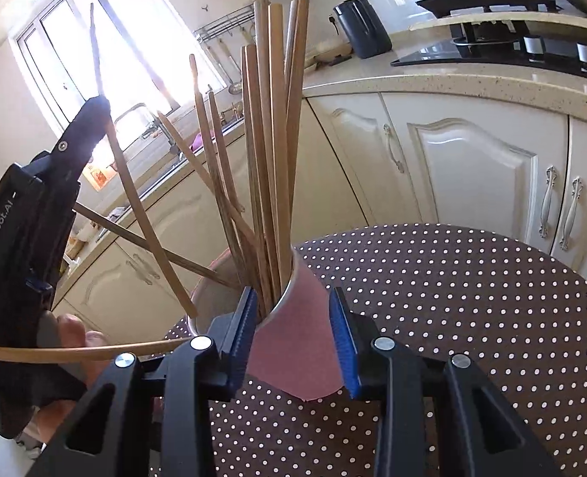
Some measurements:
Which is nearest the camera out of the point at (405,197) and the point at (279,273)? Answer in JSON.

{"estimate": "point at (279,273)"}

Tell me whether the point at (259,255) is closer to the camera than the point at (418,358). Answer in JSON.

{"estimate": false}

What depth does the camera see the point at (282,215) at (inches)? Answer in JSON.

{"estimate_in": 4.8}

distance from camera to the point at (131,277) (inches)? Answer in JSON.

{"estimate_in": 33.4}

What distance is the point at (305,140) from the camera at (inches)? Answer in JSON.

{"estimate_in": 34.3}

